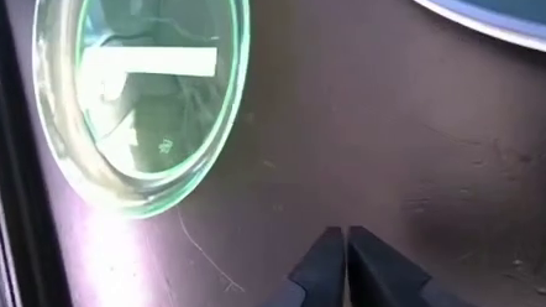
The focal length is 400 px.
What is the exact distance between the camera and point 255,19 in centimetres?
16.5

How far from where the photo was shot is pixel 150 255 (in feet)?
0.692

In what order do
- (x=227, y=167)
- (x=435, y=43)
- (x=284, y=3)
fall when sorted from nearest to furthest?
(x=435, y=43)
(x=284, y=3)
(x=227, y=167)

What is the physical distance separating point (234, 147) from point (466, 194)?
9.6 centimetres

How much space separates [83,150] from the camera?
23.1 centimetres

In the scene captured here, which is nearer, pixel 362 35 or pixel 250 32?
pixel 362 35

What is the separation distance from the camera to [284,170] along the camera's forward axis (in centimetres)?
15.8

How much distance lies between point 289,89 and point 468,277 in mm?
91

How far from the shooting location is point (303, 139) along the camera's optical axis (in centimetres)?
15.2

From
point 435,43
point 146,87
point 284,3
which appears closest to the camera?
point 435,43

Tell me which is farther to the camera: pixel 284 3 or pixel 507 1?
pixel 284 3

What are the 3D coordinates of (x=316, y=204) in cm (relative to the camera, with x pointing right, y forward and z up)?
(1.7, 14.9, -1.9)

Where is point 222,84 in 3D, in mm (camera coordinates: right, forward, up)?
(-21, 172, 29)

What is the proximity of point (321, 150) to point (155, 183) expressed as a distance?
0.094 metres

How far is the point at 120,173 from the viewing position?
0.717ft

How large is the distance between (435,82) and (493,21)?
0.026 meters

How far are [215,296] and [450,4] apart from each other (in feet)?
0.494

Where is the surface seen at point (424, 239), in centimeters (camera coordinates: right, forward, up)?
(4.9, 12.5, -2.8)

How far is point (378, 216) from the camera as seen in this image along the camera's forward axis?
0.134m

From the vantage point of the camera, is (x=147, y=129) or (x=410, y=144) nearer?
(x=410, y=144)

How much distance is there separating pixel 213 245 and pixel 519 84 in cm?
13.7

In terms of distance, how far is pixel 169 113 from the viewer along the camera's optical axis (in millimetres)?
193

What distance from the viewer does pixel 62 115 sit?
0.778 feet
